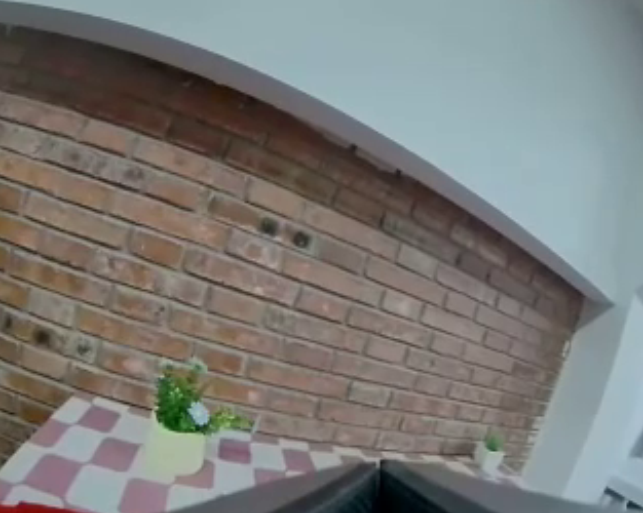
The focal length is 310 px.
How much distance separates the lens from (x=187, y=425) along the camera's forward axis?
0.43 metres

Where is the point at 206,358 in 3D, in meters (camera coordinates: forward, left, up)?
(0.611, 0.241, -0.201)

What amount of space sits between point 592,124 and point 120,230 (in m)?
1.31

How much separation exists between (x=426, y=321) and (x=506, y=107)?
0.57 meters

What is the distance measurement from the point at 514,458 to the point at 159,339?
1.20m

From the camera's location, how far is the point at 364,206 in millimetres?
708

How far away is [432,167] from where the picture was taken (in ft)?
1.99

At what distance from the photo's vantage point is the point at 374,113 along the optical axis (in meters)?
0.57

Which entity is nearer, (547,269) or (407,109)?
(407,109)

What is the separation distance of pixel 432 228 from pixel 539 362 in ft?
2.11

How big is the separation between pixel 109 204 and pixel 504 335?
41.44 inches

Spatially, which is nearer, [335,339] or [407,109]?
[407,109]

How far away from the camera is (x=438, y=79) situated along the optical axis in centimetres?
60.4

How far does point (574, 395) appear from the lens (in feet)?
2.68

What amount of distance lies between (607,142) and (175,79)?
126.0 cm

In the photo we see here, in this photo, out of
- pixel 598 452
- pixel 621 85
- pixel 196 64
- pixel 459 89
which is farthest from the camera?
pixel 621 85

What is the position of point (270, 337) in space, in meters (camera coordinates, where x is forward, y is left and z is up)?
(0.647, 0.111, -0.169)

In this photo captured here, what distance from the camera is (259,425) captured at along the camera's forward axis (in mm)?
630

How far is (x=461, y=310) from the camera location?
77.6 cm

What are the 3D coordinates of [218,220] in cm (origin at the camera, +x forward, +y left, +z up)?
(62.8, 20.4, 7.4)

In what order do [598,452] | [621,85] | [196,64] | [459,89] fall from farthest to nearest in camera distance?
[621,85] > [598,452] > [459,89] > [196,64]

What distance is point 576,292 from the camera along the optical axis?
925 mm

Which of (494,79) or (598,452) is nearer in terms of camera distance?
(494,79)
